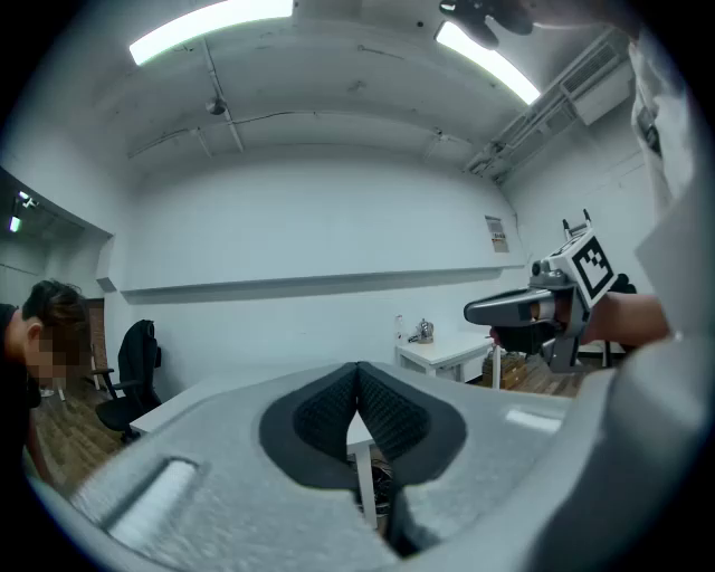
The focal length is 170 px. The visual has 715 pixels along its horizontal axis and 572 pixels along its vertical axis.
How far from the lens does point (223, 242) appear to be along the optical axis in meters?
1.33

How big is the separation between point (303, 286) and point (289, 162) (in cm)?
139.3

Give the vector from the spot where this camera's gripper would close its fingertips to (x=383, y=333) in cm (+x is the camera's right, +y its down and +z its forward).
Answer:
(26.1, 44.8, 150.3)

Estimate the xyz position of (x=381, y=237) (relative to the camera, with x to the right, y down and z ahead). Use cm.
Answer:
(24.4, -44.5, 160.4)

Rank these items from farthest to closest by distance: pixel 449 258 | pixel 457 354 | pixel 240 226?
pixel 449 258 > pixel 240 226 > pixel 457 354

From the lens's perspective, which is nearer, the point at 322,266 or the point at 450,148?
the point at 322,266

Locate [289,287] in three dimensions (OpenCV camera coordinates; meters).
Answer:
(-0.630, 0.046, 1.533)

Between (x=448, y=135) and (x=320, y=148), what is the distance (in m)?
1.54

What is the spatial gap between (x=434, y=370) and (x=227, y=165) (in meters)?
2.87

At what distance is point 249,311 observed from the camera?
1.43 meters

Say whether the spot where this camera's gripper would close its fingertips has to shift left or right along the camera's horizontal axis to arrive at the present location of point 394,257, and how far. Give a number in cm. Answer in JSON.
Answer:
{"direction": "right", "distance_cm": 36.3}

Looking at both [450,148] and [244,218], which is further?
[450,148]

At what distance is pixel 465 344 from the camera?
4.062 feet

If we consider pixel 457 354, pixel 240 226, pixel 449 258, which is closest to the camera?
pixel 457 354

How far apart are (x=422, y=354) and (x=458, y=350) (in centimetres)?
27.9

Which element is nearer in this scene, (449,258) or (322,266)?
(322,266)

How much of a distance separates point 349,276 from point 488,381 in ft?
7.08

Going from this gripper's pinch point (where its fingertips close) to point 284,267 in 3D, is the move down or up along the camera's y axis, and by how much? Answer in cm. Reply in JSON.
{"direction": "up", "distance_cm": 18.6}

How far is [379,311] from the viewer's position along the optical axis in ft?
5.38

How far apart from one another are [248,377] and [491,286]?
9.409 ft

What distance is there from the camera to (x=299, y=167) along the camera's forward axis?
1.58 metres

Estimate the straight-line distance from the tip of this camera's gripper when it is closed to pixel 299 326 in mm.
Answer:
1524

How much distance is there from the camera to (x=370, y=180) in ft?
5.57

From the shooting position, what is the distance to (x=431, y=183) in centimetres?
186.3

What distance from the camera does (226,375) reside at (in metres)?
0.97

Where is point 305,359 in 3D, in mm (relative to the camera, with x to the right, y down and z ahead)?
(-472, 710, 1449)

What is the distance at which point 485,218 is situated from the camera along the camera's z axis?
1.97m
